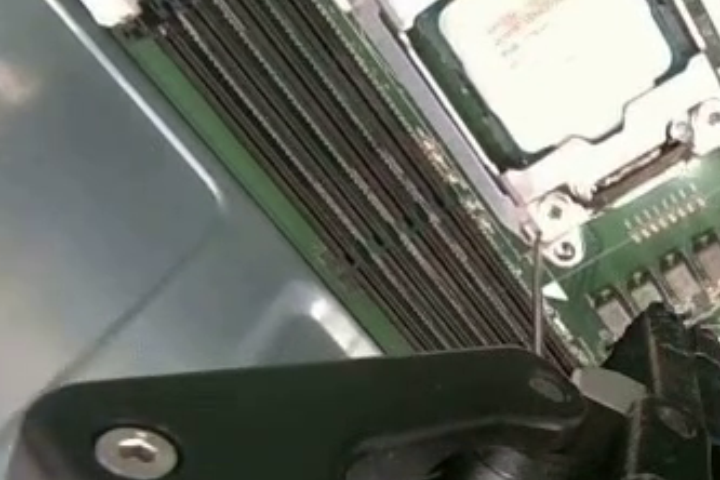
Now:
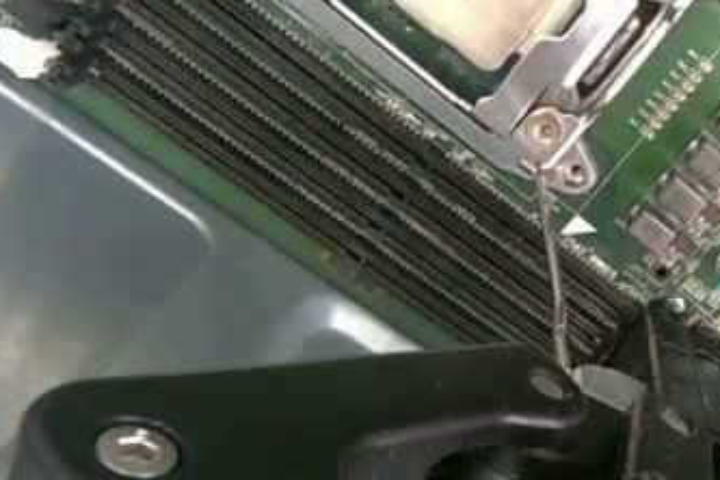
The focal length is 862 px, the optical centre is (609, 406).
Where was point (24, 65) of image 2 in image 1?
[104, 13]
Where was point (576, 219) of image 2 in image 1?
[553, 285]
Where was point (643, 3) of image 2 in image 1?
[668, 140]
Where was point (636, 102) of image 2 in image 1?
[635, 210]
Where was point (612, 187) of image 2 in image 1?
[593, 269]
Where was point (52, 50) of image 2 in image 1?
[134, 7]
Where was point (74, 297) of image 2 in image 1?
[104, 245]
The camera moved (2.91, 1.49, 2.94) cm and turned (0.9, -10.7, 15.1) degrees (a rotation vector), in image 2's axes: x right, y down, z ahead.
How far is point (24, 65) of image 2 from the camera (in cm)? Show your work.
Same point in image 1: (104, 13)
Lens distortion: too large to triangulate
Depth ~ 17.5 cm
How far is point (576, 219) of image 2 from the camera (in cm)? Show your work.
Same point in image 1: (553, 285)
Lens distortion: small
With the camera's turn undone = (553, 285) rotated by (-0.9, 10.7, -15.1) degrees = (685, 296)
Parallax in x = 685 - 576 = 109 px
Pixels from centre = 685 - 609 = 76 px
Depth = (focal length * move right - pixels from centre * move ahead) / parallax = (862 * 2.91 - 76 * 2.94) / 109 = (2508.42 - 223.44) / 109 = 2284.98 / 109 = 21.0 cm
